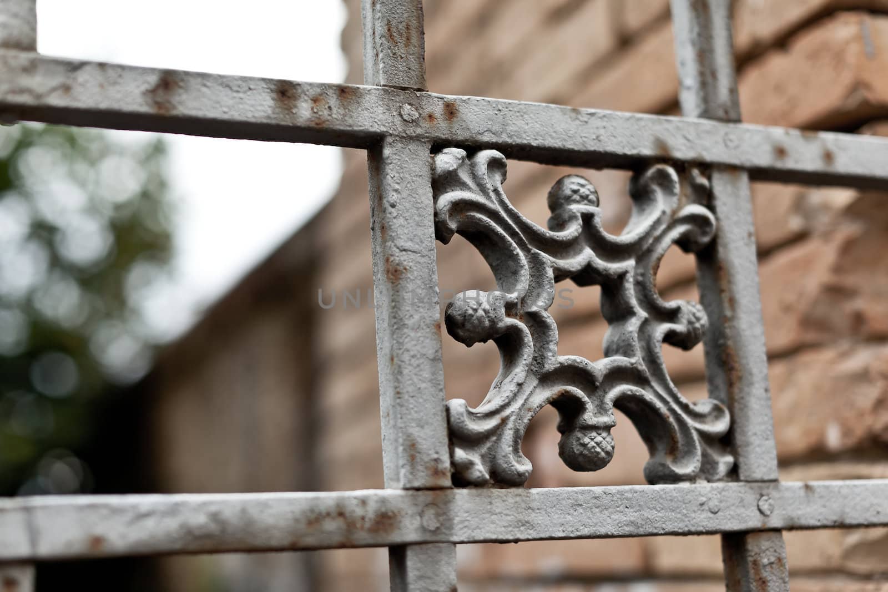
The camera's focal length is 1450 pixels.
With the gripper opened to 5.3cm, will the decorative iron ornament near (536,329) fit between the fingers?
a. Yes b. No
b.
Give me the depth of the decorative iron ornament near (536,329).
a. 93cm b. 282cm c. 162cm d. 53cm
d.
